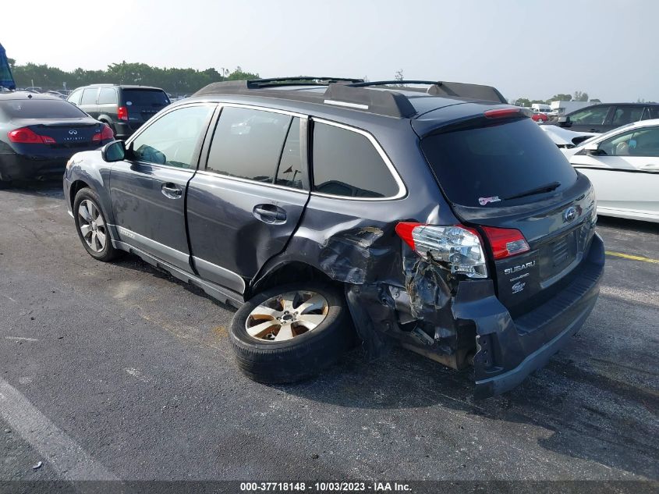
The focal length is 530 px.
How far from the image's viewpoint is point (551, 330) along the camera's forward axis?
2893mm

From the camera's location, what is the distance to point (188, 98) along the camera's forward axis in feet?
14.3

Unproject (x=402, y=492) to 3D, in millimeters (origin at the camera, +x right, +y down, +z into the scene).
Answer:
(340, 1135, 2479)

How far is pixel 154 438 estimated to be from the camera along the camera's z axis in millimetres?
2828

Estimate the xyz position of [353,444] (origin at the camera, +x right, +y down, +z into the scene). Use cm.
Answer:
(13, 103, 279)

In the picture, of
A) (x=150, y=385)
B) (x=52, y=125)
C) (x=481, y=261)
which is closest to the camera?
(x=481, y=261)

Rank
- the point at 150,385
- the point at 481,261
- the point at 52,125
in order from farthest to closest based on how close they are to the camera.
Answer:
1. the point at 52,125
2. the point at 150,385
3. the point at 481,261

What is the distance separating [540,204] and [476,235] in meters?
0.58

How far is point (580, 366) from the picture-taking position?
3.48 meters

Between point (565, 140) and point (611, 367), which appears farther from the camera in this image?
point (565, 140)

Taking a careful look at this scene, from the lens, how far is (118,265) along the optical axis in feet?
17.8

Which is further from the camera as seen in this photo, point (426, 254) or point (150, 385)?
point (150, 385)

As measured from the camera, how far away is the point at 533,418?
2969 millimetres

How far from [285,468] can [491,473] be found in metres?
1.00

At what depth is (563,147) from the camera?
8781mm

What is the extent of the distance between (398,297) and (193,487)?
1.35m

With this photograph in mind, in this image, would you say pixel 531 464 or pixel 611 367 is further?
pixel 611 367

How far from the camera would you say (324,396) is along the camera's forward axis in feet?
10.5

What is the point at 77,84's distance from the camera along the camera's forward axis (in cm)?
5962

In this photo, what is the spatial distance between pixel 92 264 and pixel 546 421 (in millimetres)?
4486

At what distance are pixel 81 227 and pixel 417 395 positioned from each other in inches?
161

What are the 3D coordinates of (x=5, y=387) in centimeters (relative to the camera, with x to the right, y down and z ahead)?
(-199, 86, 328)

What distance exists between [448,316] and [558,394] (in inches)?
42.4
